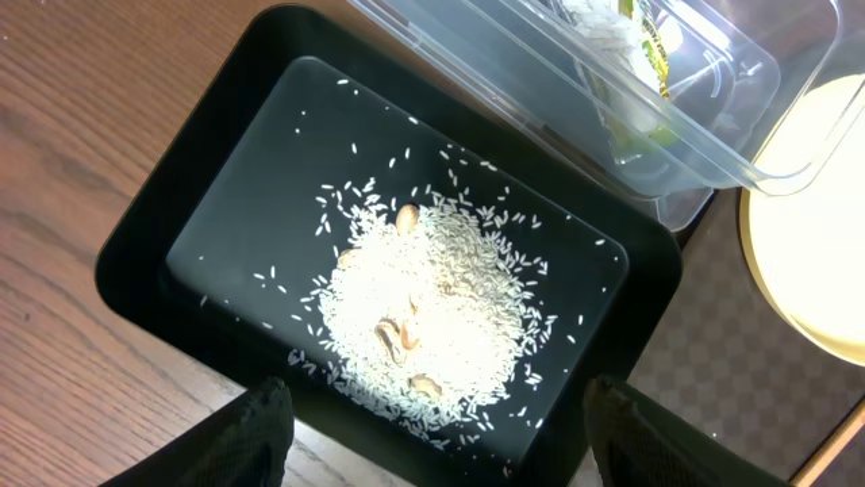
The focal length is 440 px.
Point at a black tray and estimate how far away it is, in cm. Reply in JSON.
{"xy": [220, 218], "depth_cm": 26.1}
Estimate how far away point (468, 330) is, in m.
0.267
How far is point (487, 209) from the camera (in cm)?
27.2
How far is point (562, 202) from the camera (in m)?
0.272
